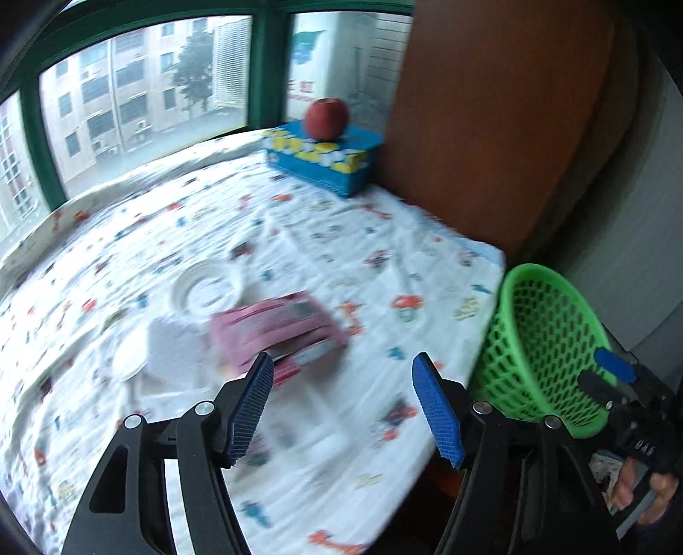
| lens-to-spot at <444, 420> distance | 75 millimetres. |
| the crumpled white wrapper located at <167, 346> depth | 197 millimetres. |
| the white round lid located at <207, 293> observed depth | 294 millimetres. |
